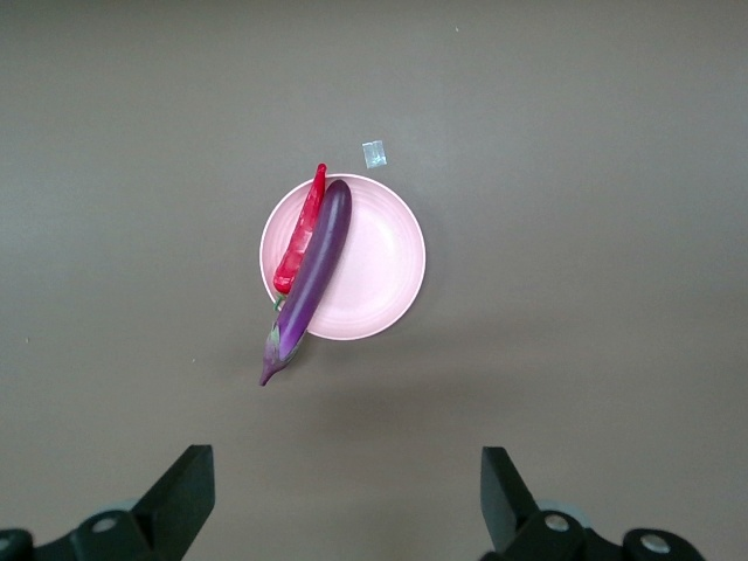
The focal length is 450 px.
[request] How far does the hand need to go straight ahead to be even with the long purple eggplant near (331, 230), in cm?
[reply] 35.7 centimetres.
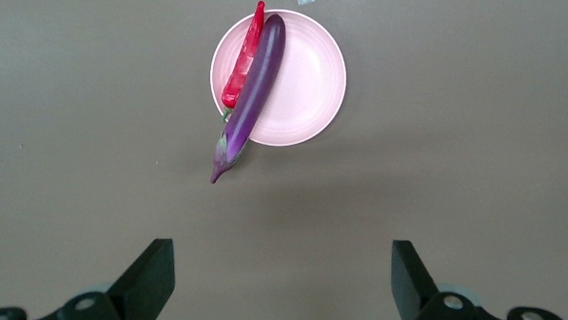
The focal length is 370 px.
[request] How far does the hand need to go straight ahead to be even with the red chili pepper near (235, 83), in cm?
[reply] 37.4 centimetres.
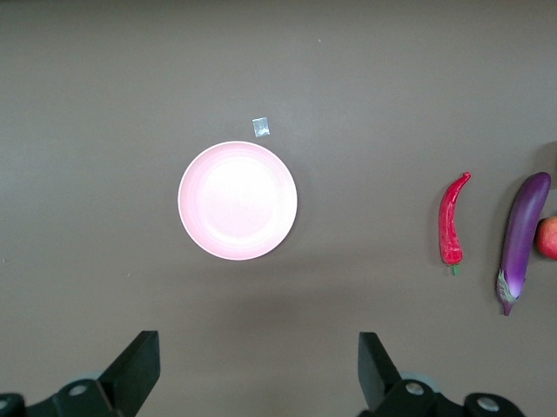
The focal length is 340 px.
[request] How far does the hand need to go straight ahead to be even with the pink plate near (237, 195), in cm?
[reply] 41.2 centimetres.
